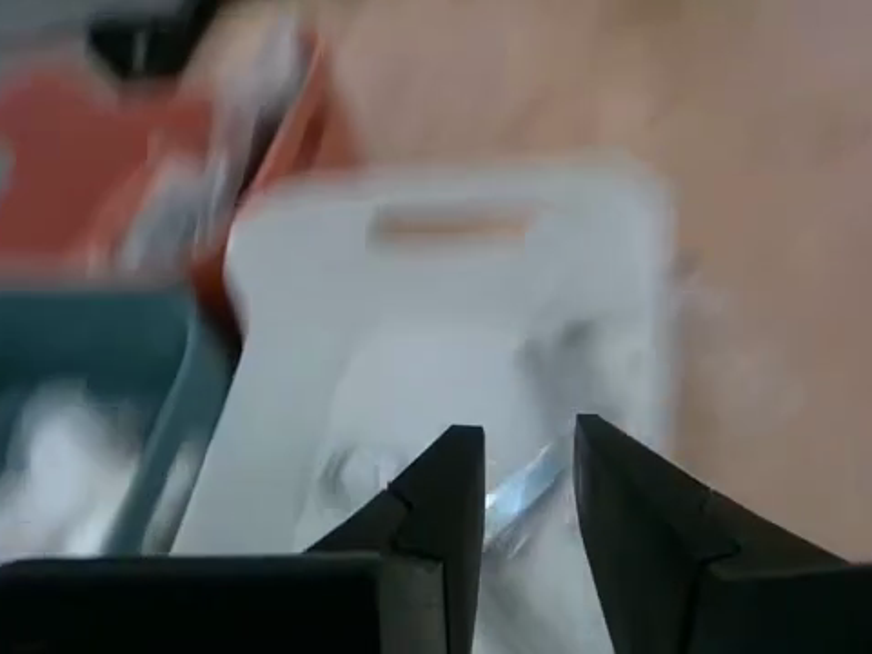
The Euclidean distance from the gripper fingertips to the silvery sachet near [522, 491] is 10.2 cm.
